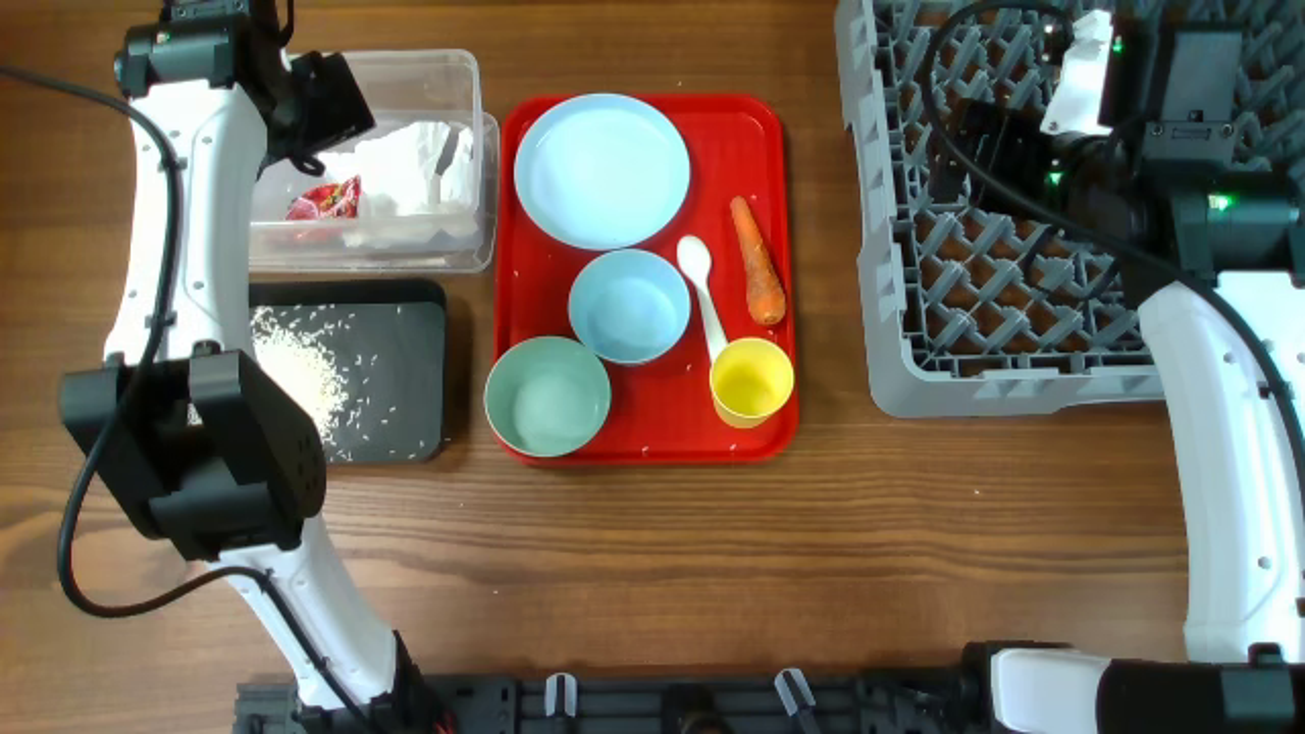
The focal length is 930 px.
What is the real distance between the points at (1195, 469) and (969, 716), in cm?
35.1
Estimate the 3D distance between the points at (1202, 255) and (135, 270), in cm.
53.3
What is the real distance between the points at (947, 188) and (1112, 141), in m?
0.107
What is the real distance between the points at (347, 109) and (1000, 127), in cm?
48.6
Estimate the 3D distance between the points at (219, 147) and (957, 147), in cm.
45.8
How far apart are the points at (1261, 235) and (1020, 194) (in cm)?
18.8
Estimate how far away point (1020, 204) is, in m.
0.622
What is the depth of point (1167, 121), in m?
0.487
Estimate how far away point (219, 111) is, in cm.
52.7
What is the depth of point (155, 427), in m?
0.523
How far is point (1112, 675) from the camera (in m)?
0.474
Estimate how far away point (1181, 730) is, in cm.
41.1
